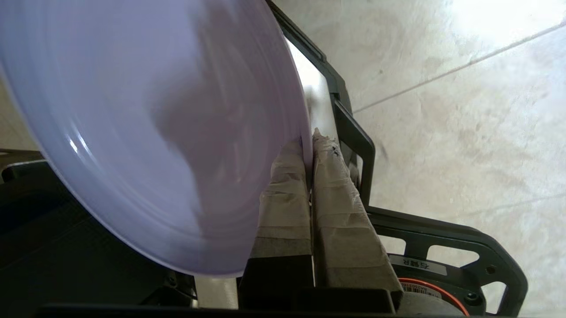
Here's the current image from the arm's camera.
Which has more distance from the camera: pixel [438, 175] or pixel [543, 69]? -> Pixel [438, 175].
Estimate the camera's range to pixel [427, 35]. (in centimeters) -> 52.1 centimeters.
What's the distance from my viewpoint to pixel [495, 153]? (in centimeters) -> 57.1 centimeters.
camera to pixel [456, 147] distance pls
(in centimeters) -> 59.0 centimeters.
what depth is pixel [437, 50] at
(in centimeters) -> 52.6 centimeters.
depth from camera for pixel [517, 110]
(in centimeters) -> 52.6 centimeters.
